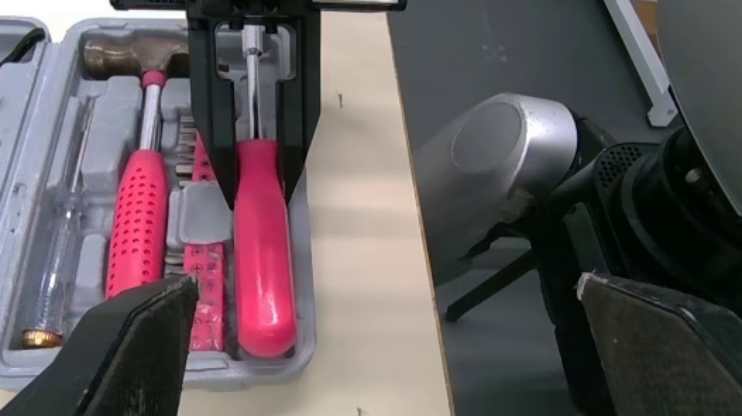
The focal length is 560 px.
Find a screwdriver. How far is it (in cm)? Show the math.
Position in the image: (264, 282)
Opposite edges: (248, 25), (269, 358)
Span in the image = √((269 − 248)² + (358 − 25)²) = 334 px
Physical span ≈ 12.3 cm
Distance = focal length × physical span / span in the image = 560 × 12.3 / 334 = 20.6 cm
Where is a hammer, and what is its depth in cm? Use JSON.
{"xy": [141, 200], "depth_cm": 22.8}
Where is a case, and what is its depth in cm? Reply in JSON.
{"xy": [45, 92], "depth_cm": 25.4}
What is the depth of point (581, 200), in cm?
35.3
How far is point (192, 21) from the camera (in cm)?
20.2
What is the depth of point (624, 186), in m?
0.332
